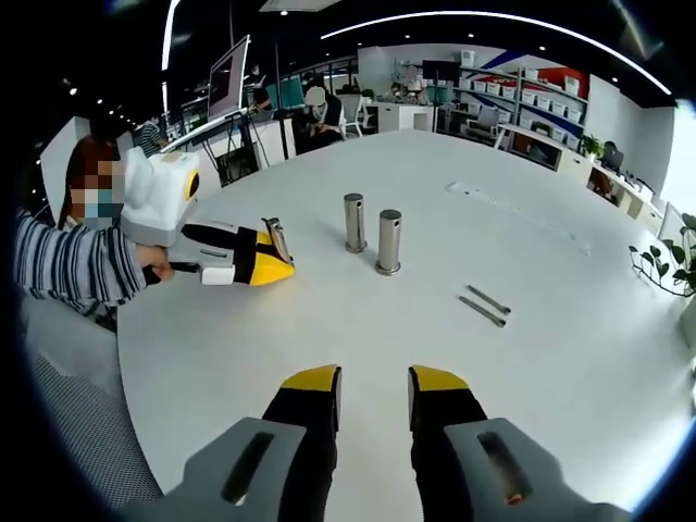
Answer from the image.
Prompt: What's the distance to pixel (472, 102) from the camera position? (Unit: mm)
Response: ~3457 millimetres

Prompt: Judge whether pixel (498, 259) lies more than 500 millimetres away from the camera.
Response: no

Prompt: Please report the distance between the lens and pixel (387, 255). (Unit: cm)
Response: ~22.0 centimetres

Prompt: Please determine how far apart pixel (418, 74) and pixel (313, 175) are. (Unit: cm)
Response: ~439.3 centimetres

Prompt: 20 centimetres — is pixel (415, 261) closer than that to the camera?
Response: no

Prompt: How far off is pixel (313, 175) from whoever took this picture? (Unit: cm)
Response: ~45.9 centimetres

